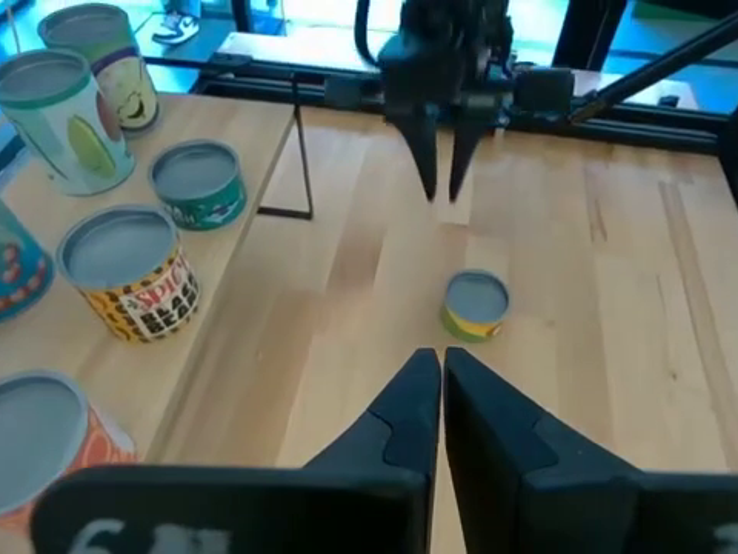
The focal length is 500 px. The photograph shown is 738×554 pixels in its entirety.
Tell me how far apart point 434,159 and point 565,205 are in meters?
0.270

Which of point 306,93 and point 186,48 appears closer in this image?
point 306,93

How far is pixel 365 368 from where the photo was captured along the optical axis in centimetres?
46.6

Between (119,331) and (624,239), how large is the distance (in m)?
0.522

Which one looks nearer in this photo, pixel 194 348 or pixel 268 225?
pixel 194 348

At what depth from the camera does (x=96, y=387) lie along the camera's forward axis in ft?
0.977

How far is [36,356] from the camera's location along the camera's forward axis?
311 mm

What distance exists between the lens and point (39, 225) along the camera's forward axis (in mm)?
377

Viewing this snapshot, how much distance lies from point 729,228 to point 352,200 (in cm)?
45.3

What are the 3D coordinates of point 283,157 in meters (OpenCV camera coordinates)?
(-0.110, -0.154, 0.651)

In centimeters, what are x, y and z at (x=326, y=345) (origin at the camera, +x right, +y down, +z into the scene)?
(-4.0, 6.6, 48.2)

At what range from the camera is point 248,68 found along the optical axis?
75.4cm

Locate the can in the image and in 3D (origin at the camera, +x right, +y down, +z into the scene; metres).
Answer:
(475, 302), at (0.102, 0.024, 0.471)

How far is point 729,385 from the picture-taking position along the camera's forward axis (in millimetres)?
450

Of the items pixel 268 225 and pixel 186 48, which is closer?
pixel 268 225

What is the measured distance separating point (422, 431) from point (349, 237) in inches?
19.84

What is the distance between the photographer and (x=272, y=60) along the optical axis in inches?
30.42

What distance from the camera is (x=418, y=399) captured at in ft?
0.255
